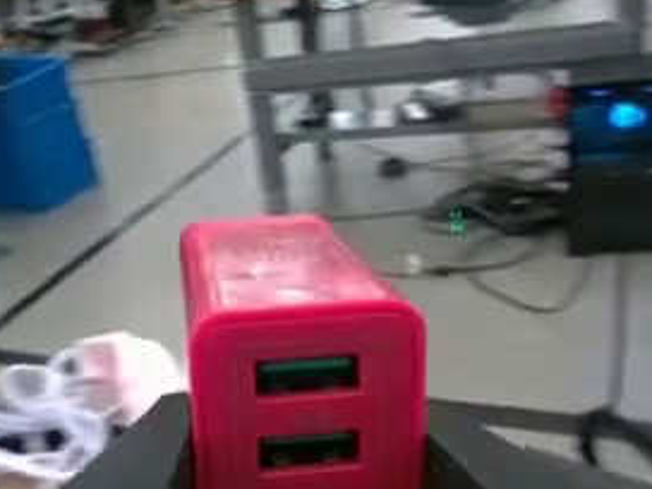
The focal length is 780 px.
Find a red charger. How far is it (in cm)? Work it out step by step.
Position in the image: (305, 336)
Endpoints: (195, 437), (425, 422)
Size in pixels = √((425 - 195)² + (437 - 422)²) = 230 px
Actual size ≈ 2.7 cm
Depth = focal length · actual size / size in pixels = 780 · 2.7 / 230 = 9.2 cm
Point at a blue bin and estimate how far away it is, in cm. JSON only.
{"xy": [8, 111], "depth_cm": 313.5}
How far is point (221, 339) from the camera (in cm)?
8.5
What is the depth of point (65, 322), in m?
2.404
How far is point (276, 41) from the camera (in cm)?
302.4
